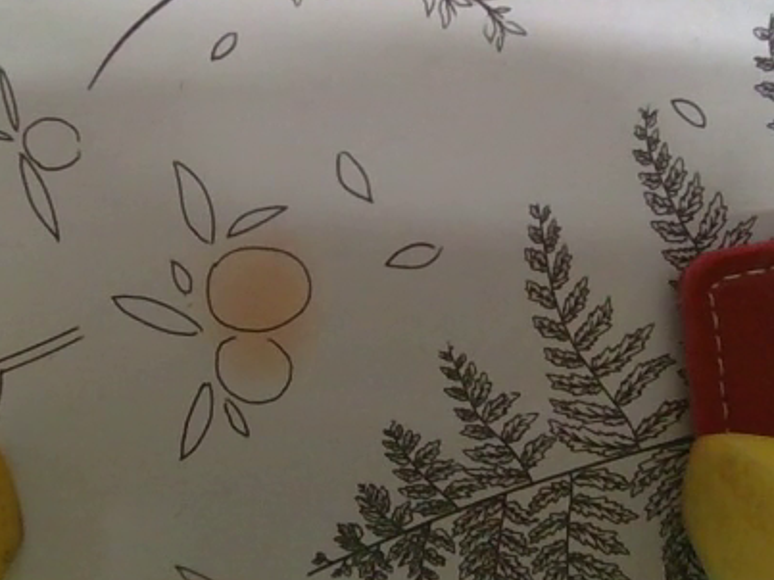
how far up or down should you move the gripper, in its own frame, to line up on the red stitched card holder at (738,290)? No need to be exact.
Up by 2 cm

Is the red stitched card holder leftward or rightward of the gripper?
Right

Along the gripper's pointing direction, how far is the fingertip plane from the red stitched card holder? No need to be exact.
Approximately 1 cm

